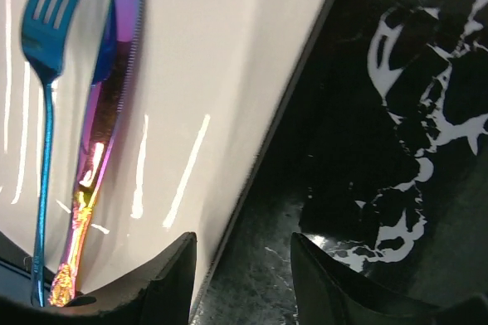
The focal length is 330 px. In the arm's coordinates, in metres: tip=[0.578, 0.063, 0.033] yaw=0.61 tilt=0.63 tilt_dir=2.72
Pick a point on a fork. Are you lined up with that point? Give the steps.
Fork: at (48, 13)
Where the gripper would land if lowered vertically: (256, 223)
Gap right in the picture ≈ -0.080 m
Gap up in the picture ≈ 0.096 m
Picture right, in the arm's axes = (cos(yaw), sin(yaw)) = (cos(0.61), sin(0.61)) = (0.820, 0.573)
Picture up, in the arm's axes = (-sin(yaw), cos(yaw)) = (-0.573, 0.820)
Move = gap right × picture right + gap up × picture up = -0.080 × (0.820, 0.573) + 0.096 × (-0.573, 0.820) = (-0.121, 0.033) m
Target = tip + move = (0.578, 0.063) + (-0.121, 0.033) = (0.457, 0.096) m
Length of the move = √((-0.121)² + 0.033²) = 0.125 m
Lined up (within 0.02 m)? 0.125 ≥ 0.02, so no
